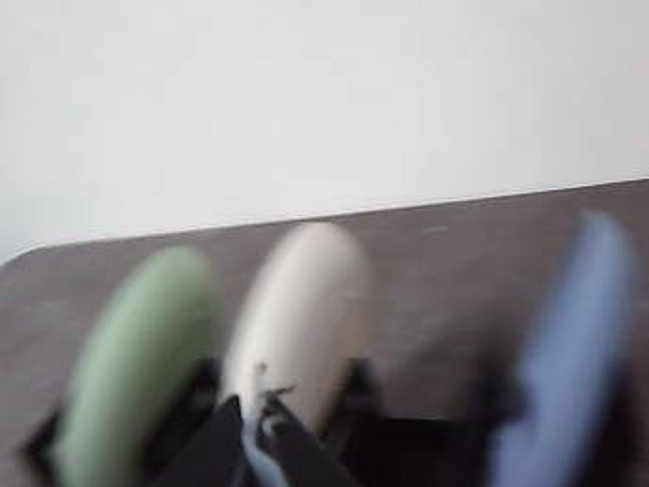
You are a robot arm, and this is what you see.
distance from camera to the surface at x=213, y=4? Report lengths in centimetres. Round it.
84 cm
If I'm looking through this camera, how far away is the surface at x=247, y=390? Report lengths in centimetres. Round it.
43 cm
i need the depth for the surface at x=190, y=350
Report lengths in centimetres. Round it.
63 cm
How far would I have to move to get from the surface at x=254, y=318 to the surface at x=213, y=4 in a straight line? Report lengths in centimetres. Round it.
48 cm
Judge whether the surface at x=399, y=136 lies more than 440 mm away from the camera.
yes
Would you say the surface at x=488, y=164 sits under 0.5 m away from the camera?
no
